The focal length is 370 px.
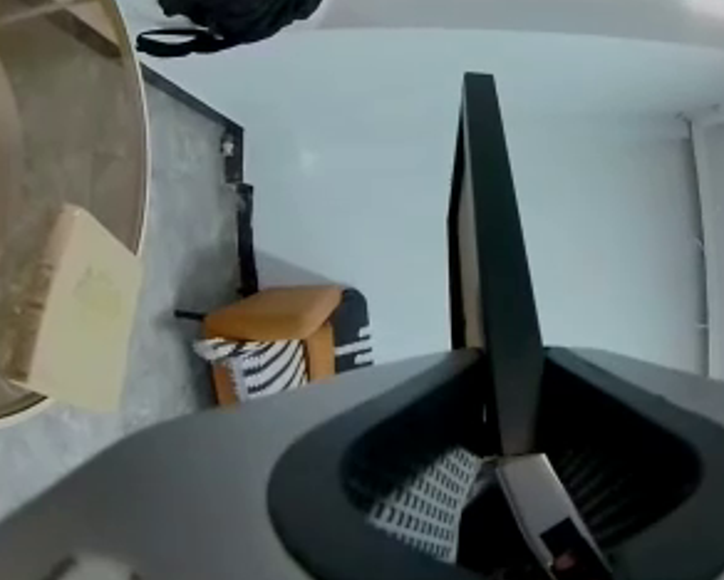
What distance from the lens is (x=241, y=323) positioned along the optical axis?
1.415 meters

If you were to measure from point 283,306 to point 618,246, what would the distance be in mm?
1727

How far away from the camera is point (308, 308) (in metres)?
1.555

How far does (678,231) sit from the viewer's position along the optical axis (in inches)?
66.18

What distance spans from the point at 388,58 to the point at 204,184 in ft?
3.600

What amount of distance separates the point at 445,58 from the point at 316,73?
0.426 m

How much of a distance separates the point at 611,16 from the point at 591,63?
0.230m

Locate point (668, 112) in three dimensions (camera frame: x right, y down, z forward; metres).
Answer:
(1.672, -0.940, 1.440)

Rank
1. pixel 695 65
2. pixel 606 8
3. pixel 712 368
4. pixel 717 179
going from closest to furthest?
pixel 606 8 < pixel 695 65 < pixel 717 179 < pixel 712 368

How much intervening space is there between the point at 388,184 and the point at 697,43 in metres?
1.521

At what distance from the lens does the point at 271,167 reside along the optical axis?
1.943m

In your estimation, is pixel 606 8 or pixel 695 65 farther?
pixel 695 65

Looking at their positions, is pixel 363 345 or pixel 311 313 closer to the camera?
pixel 311 313

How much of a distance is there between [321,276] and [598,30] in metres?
1.676

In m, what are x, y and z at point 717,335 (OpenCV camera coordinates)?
(2.113, 0.468, 1.698)

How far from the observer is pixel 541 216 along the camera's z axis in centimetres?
178.4

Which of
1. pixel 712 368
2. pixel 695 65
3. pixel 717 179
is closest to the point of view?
pixel 695 65

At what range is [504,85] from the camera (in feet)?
3.910

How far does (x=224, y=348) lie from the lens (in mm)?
1348

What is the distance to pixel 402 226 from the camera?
190.9cm

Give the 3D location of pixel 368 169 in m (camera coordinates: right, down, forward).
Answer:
(0.009, -0.590, 1.871)

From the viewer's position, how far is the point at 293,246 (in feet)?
6.625

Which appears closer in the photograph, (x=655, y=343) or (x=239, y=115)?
(x=239, y=115)
